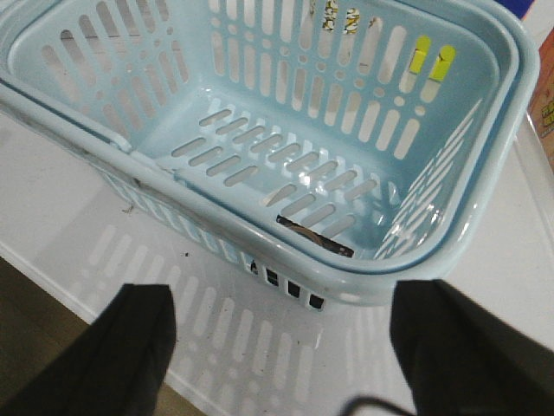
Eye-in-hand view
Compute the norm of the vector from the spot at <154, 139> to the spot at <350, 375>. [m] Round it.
About 0.29 m.
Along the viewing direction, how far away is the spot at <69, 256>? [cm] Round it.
Maybe 39 cm.
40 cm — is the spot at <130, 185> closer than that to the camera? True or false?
True
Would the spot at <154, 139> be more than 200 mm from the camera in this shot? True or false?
True
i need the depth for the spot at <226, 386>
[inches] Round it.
The camera is 13 in from the spot at <226, 386>.
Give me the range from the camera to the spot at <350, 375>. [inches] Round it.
14 in from the camera.
